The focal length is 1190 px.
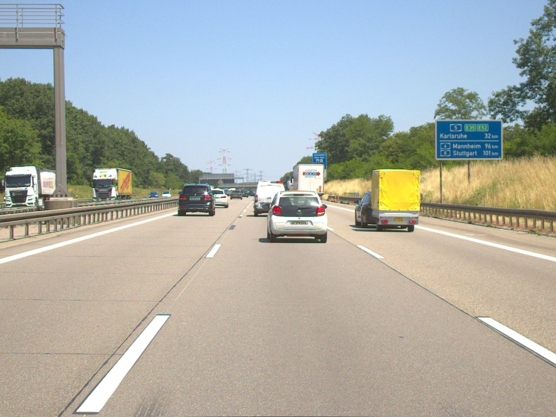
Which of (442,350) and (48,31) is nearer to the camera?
(442,350)

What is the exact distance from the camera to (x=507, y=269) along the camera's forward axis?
22144 mm

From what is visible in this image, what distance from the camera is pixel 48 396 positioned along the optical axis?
8345 millimetres

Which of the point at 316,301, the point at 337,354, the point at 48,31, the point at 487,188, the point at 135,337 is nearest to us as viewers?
the point at 337,354

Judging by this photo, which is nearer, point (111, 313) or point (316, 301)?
point (111, 313)

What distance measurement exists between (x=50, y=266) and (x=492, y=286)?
26.4ft

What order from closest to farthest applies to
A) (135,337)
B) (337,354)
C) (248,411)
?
(248,411) → (337,354) → (135,337)

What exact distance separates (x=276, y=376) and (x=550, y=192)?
147ft

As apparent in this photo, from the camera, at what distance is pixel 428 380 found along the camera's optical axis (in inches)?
361

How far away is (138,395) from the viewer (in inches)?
336

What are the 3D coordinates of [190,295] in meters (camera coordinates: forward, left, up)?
(16.07, 1.19, -1.17)

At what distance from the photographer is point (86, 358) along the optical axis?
10.2 meters

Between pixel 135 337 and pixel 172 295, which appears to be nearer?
pixel 135 337

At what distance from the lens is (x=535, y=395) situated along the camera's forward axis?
334 inches

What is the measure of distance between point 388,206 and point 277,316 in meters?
30.5

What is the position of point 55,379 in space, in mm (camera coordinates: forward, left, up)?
(9068, 1692, -1293)

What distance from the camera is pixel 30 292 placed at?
1611 cm

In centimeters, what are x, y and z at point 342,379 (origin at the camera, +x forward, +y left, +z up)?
(923, -50, -131)

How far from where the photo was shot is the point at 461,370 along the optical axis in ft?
32.1

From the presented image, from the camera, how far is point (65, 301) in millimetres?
15060

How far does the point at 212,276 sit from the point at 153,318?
5957mm

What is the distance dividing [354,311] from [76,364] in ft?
16.9

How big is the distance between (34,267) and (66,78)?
2767 centimetres
